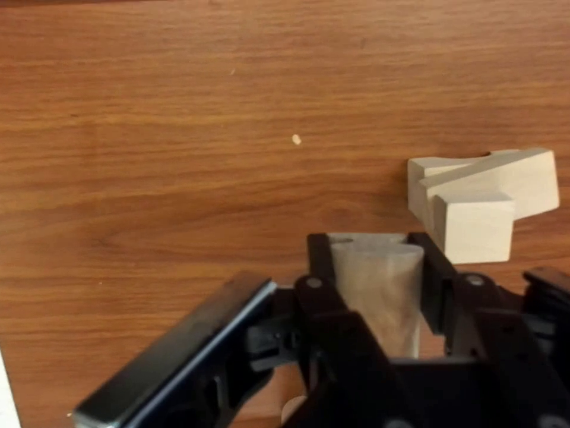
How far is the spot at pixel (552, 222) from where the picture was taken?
9.8 in.
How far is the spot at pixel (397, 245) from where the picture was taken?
6.1 in.
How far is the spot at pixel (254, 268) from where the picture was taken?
10.1 in.
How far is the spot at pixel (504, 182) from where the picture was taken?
7.7 in.
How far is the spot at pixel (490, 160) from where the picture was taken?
8.3 in.
